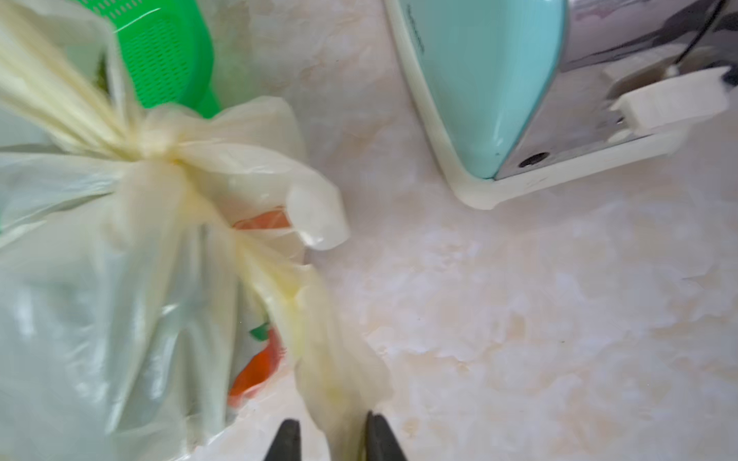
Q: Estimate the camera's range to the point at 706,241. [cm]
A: 30.5cm
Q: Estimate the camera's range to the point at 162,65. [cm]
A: 37.8cm
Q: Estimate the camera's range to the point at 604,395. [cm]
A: 28.1cm
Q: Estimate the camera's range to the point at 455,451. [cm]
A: 27.6cm
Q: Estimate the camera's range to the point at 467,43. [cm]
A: 22.2cm
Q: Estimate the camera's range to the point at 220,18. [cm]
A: 39.6cm
